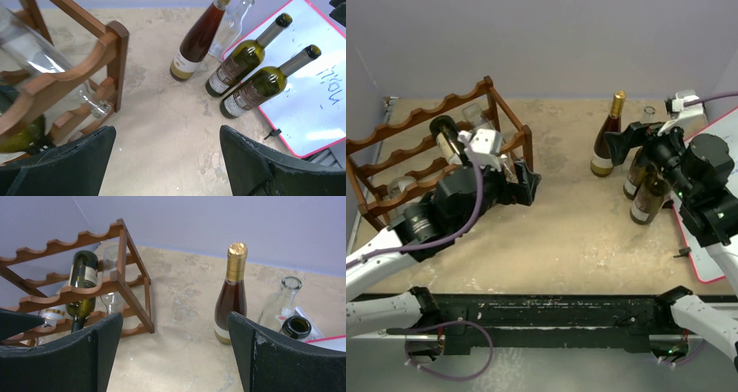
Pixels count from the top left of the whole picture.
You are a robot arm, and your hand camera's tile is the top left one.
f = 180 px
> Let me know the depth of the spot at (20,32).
approximately 277 millimetres
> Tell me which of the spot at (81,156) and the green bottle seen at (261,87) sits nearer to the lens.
the spot at (81,156)
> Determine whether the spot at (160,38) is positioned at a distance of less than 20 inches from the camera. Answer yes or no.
no
